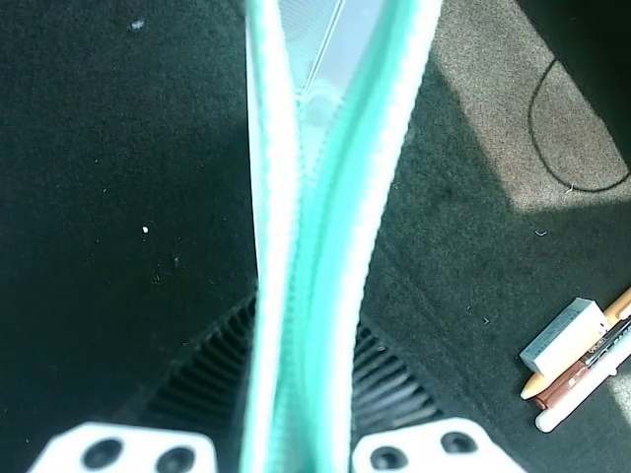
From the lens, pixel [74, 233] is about 226 mm away.
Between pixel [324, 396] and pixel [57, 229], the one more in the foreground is pixel [324, 396].
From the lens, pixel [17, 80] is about 220 mm away.
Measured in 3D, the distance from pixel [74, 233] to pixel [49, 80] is 77 mm.
